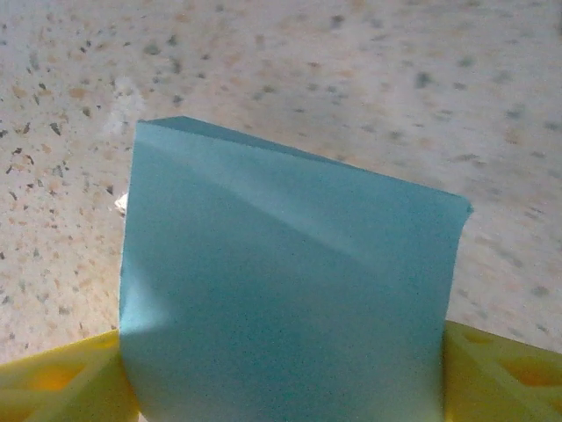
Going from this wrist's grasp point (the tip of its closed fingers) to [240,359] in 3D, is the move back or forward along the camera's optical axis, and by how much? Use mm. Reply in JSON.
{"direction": "back", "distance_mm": 21}

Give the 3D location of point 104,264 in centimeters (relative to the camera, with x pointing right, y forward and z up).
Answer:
(-5.6, 10.8, -1.6)

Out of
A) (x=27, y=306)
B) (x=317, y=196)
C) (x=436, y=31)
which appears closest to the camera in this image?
(x=317, y=196)

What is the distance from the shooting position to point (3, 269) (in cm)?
11.0

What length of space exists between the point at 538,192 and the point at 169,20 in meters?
0.114

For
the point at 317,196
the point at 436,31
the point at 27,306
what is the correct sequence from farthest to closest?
the point at 27,306 > the point at 436,31 > the point at 317,196

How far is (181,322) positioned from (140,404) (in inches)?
1.06

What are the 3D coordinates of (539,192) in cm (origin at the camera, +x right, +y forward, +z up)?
(7.4, 9.8, 0.6)

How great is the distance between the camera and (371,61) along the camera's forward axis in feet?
0.302

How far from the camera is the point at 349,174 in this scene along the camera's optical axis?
6.6cm

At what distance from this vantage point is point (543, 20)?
88 mm

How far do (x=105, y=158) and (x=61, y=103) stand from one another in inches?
0.77

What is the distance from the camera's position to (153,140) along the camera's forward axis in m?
0.066

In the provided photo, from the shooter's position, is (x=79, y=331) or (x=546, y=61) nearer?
(x=546, y=61)

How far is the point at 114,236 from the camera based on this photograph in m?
0.106

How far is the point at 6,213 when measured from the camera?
10.6cm

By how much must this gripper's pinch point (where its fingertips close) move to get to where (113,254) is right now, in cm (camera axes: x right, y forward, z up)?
(-5.4, 1.4, 2.2)

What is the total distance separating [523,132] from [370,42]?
1.94 inches

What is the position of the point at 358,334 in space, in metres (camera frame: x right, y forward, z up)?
(0.016, 0.070, -0.025)

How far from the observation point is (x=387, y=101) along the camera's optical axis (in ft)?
0.309

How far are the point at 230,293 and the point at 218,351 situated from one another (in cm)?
1.3

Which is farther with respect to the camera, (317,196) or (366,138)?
(366,138)

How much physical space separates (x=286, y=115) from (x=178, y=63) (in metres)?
0.033

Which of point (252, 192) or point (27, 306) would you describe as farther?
point (27, 306)

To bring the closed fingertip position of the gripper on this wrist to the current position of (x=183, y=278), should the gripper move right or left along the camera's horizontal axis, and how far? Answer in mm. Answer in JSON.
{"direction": "left", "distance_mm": 21}

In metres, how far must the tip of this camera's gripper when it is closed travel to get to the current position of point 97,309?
0.065

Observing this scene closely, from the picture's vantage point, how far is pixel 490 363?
6.7cm
